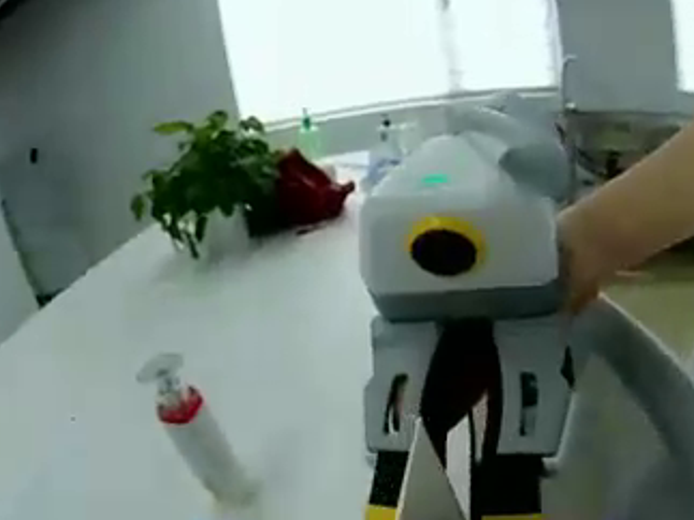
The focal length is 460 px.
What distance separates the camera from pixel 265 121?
2.56 m

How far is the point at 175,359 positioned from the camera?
1.207 ft

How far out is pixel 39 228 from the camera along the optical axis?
10.243ft

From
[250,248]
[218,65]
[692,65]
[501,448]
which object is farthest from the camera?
[218,65]

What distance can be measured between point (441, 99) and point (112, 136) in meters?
2.12

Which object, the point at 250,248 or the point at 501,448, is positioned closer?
the point at 501,448

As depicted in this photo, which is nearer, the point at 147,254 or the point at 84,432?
the point at 84,432

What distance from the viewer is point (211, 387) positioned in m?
0.60

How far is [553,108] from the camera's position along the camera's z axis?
207.3 centimetres

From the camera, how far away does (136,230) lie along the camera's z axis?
2982mm

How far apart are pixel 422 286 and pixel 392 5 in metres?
2.42

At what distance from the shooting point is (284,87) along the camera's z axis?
2.46m

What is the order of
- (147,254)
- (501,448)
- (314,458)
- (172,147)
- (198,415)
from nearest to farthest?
(501,448) < (198,415) < (314,458) < (147,254) < (172,147)

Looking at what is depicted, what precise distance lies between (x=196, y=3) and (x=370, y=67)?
44.68 inches

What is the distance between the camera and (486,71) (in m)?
2.19

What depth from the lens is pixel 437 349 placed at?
0.18m

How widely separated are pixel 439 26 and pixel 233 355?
211.7 centimetres

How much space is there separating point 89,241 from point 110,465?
10.266 ft

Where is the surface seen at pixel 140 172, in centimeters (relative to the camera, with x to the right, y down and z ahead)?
(-138.3, -60.8, 279.5)

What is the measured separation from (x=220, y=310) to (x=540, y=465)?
29.21 inches

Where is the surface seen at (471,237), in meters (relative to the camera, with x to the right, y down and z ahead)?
(0.042, -0.008, 0.152)

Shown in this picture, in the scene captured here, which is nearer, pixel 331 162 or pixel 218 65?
pixel 331 162

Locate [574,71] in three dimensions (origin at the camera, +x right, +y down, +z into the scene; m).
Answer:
(1.119, -1.006, 1.986)
